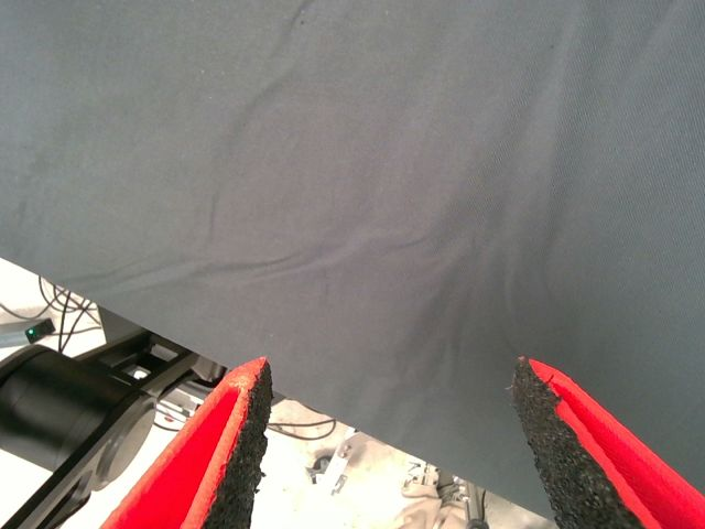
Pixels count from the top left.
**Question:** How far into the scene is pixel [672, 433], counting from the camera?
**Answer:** That's 267mm.

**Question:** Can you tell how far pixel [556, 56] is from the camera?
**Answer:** About 210mm from the camera.

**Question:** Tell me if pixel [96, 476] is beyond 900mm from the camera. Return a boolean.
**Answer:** false

